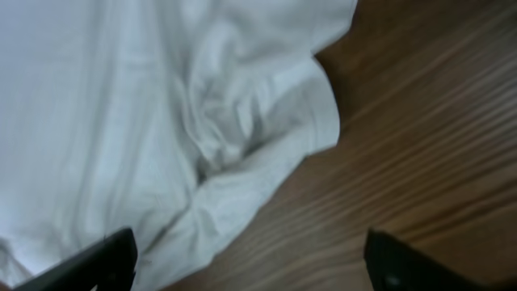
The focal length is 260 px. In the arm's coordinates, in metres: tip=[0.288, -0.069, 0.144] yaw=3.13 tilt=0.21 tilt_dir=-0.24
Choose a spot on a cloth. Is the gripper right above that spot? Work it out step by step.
Cloth: at (167, 105)
Spot straight below the gripper: (291, 120)
Error right in the picture ≈ -0.122 m
Error up in the picture ≈ 0.008 m
Picture right, in the arm's axes = (cos(yaw), sin(yaw)) = (cos(3.13), sin(3.13)) = (-1.000, 0.012)
Picture up, in the arm's axes = (-sin(yaw), cos(yaw)) = (-0.012, -1.000)
Move = error right · picture right + error up · picture up = -0.122 · (-1.000, 0.012) + 0.008 · (-0.012, -1.000) = (0.122, -0.009) m
New position = tip + move = (0.288, -0.069) + (0.122, -0.009) = (0.410, -0.078) m
Distance to move = √(0.122² + (-0.009)²) = 0.122 m
Lined up (within 0.02 m)? 0.122 ≥ 0.02, so no
